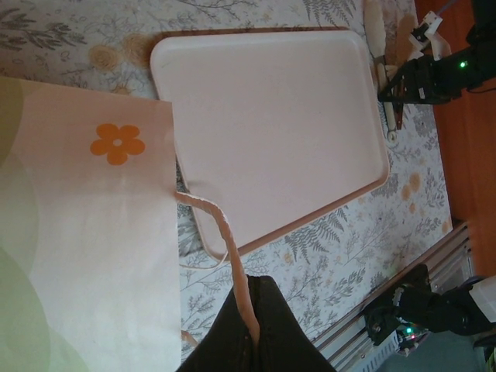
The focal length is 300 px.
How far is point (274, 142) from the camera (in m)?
0.42
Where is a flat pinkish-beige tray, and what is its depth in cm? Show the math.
Location: (271, 116)
Edges: (251, 33), (306, 222)
Size in the image = √((306 − 251)² + (222 − 33)²) = 197 px
Real size ≈ 27.2 cm
Depth = focal length × real size ÷ size in the image = 300 × 27.2 ÷ 197 = 41.4 cm
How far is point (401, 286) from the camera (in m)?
0.55
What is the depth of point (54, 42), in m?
0.28
